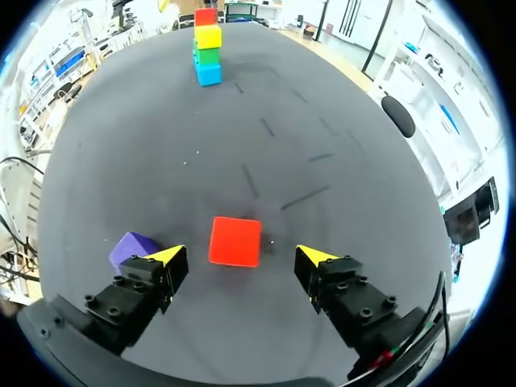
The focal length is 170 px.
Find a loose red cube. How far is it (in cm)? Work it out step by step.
Position in the image: (235, 240)
Edges: (209, 239), (260, 245)
Size in pixels = sqrt((260 - 209)**2 + (245 - 239)**2) = 51 px
True size ~ 3.2 cm
Distance from the camera = focal length * true size / size in pixels = 170 * 3.2 / 51 = 10.7 cm
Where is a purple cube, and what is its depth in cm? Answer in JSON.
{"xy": [131, 247], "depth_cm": 9.2}
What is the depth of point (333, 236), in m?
0.136
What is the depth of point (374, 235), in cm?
13.7
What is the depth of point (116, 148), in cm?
16.2
